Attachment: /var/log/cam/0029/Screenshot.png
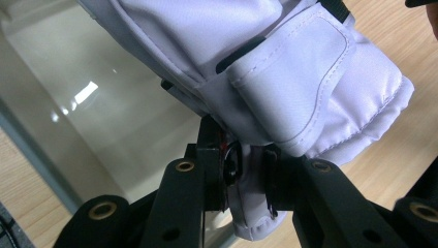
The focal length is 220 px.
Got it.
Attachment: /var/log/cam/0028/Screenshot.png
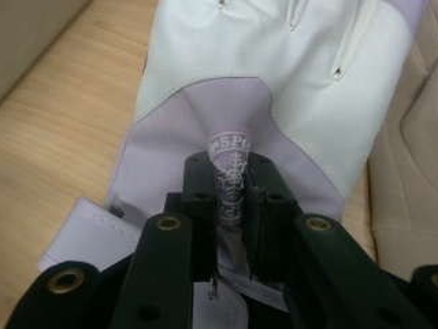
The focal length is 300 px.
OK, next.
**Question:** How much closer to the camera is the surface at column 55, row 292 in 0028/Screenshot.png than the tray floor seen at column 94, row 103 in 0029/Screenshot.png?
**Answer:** 15.4 cm

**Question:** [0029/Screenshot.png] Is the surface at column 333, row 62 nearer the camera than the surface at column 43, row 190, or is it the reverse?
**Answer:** The surface at column 333, row 62

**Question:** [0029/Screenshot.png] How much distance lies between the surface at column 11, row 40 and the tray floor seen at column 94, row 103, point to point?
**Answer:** 8.6 cm

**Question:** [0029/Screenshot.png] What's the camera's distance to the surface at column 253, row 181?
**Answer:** 9.2 cm

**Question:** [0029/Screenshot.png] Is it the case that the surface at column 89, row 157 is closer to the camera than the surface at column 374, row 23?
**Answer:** Yes

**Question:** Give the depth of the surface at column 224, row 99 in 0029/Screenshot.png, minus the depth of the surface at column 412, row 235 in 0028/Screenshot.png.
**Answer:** -10.5 cm

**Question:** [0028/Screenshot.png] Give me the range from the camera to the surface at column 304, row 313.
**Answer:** 6.6 cm

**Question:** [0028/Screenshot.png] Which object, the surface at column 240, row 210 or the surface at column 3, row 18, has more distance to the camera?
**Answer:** The surface at column 3, row 18

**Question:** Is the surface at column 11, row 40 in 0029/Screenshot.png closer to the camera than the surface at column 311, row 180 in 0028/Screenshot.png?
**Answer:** No

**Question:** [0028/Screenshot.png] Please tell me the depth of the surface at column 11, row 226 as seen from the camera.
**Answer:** 19.3 cm

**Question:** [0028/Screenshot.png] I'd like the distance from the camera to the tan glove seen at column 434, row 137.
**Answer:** 20.2 cm

